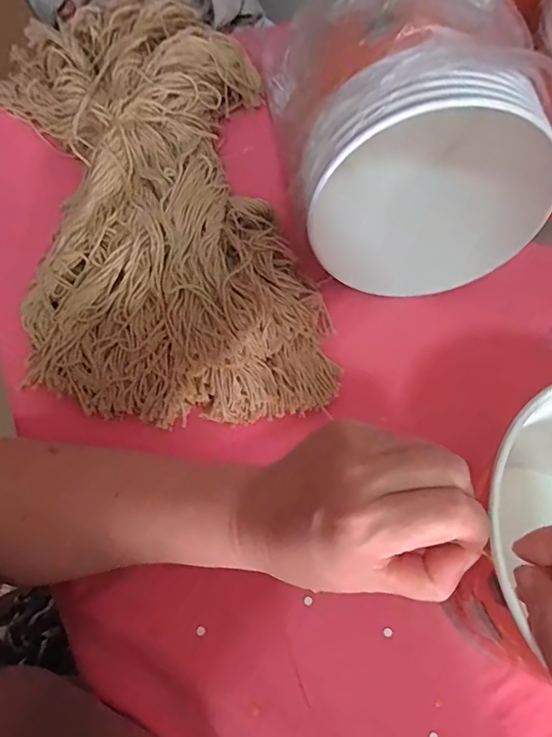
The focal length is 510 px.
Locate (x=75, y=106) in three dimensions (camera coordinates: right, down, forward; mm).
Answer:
(-163, -212, 431)

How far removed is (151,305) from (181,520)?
16.3cm

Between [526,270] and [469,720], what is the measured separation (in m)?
0.34

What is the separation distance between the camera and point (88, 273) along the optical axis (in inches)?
14.64

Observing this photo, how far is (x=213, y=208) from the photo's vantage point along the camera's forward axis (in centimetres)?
35.9

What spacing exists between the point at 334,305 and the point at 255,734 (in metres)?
0.30

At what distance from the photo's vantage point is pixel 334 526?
0.647 feet

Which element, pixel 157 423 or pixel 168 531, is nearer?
pixel 168 531

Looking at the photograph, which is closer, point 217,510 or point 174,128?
point 217,510

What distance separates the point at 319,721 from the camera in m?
0.29

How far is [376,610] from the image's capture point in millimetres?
317

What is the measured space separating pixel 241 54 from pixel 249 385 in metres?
0.31

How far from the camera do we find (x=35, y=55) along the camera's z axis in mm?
499

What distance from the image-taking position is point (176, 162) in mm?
379

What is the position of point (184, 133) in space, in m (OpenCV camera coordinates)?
(-0.068, -0.175, 0.393)

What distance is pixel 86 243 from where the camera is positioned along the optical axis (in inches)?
14.87

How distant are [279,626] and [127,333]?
0.22 m

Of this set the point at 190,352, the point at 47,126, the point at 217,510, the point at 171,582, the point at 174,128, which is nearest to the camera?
the point at 217,510

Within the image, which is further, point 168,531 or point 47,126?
point 47,126

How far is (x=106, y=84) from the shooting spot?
1.403 ft

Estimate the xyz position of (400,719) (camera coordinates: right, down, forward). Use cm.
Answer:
(7.6, 21.3, 29.3)

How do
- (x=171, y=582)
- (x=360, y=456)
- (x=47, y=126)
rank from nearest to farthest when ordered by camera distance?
(x=360, y=456) → (x=171, y=582) → (x=47, y=126)
